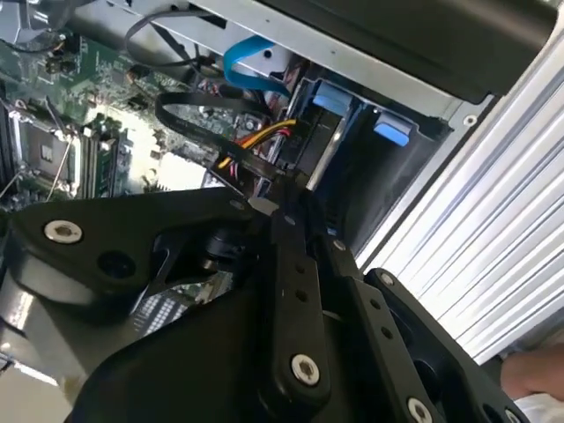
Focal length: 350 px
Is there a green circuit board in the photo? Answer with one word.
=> Yes
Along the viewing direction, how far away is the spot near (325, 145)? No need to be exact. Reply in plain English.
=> The camera is 178 millimetres from the spot near (325, 145).
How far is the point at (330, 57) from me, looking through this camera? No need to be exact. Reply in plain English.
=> That's 139 millimetres.
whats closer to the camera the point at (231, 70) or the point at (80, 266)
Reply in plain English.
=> The point at (80, 266).
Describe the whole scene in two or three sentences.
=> A black gripper with silver screws reaches over the inside of an opened computer case. Behind it are a green circuit board, black, blue, yellow and red cables, and a dark bay with blue plastic tabs. A ridged silver metal surface lies to the right, and part of a person's skin shows in the lower right corner.
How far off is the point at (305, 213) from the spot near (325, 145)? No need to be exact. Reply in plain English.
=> It comes to 57 millimetres.
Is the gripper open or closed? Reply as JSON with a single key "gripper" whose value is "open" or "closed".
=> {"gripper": "closed"}
